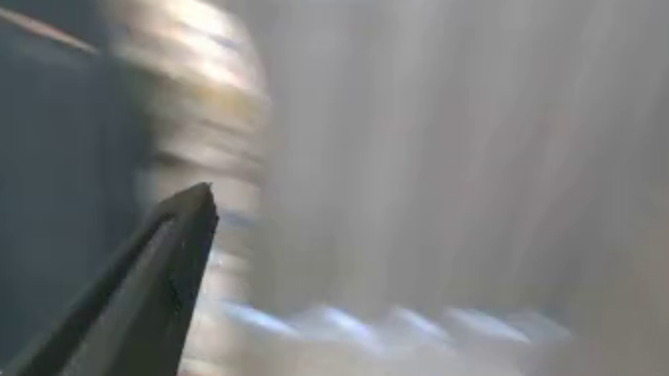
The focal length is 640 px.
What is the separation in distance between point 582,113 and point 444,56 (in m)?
0.356

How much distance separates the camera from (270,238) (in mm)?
1468

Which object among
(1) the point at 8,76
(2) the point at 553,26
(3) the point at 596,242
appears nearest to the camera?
(1) the point at 8,76

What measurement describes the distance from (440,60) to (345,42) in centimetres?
19.3

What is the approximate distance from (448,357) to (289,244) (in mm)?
514

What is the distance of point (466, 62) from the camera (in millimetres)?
1289

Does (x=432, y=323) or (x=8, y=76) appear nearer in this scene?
(x=8, y=76)

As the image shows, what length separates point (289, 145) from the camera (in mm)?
1364

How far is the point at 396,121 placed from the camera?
53.22 inches

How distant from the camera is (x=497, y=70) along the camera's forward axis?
130.3 centimetres

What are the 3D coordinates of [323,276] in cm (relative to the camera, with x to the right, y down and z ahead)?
(-2.3, 21.2, 153.8)

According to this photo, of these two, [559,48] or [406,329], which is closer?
[559,48]

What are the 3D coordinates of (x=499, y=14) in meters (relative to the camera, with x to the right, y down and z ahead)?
(0.327, -0.341, 1.249)

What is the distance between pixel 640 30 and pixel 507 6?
312mm

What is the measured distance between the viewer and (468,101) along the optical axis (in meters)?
1.330

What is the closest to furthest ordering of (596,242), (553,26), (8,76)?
(8,76)
(553,26)
(596,242)

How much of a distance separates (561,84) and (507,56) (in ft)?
0.465

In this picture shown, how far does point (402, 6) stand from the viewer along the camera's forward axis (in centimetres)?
123.5

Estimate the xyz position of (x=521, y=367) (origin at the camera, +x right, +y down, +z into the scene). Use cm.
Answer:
(49.3, 47.2, 161.7)

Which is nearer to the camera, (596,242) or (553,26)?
(553,26)

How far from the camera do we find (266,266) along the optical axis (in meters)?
1.511

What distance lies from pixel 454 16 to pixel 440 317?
30.36 inches

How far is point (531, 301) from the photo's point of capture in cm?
163.8
